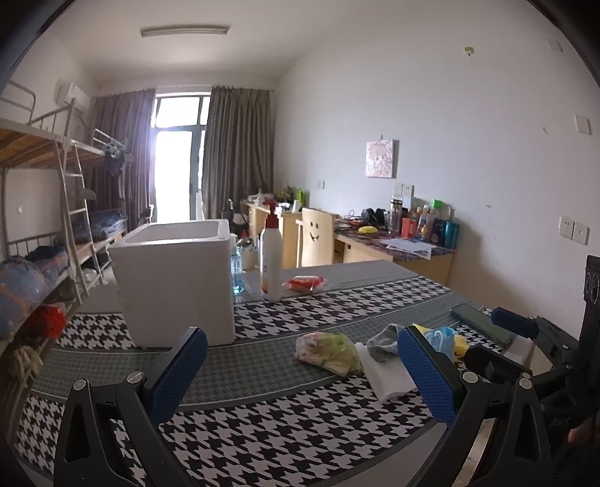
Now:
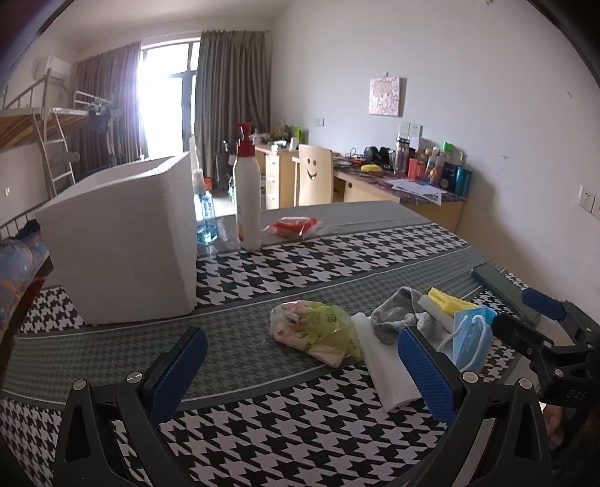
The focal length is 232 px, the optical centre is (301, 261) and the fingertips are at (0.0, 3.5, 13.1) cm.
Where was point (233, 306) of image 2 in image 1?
[265, 339]
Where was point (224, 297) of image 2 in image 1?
[257, 333]
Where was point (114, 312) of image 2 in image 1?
[166, 338]
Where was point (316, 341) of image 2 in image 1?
[330, 358]
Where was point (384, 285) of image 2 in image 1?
[377, 325]
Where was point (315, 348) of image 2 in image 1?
[329, 363]
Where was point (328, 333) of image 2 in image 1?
[337, 352]
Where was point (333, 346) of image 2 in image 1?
[341, 361]
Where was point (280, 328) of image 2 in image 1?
[303, 351]
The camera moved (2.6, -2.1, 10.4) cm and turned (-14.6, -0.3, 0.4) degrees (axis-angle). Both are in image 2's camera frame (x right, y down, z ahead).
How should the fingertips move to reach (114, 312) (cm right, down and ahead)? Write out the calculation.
Same point in image 1: (166, 338)
Lens distortion: too large to triangulate
Depth ≈ 19.9 cm
Right of the camera ≈ -21.7 cm
Down from the camera ≈ 6.0 cm
Offset = (right, down, depth) - fingertips = (-21.7, 6.0, 19.9) - (0.0, 3.5, 13.1) = (-21.7, 2.5, 6.8) cm
If I closed now, would that point be between the fingertips? no
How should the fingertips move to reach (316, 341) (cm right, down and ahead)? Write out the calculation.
Same point in image 1: (330, 358)
Lens distortion: too large to triangulate
Depth ≈ 19.9 cm
Right of the camera ≈ 1.4 cm
Down from the camera ≈ 7.2 cm
Offset = (right, down, depth) - fingertips = (1.4, 7.2, 19.9) - (0.0, 3.5, 13.1) = (1.4, 3.7, 6.8) cm
If I closed now, would that point be between the fingertips? no
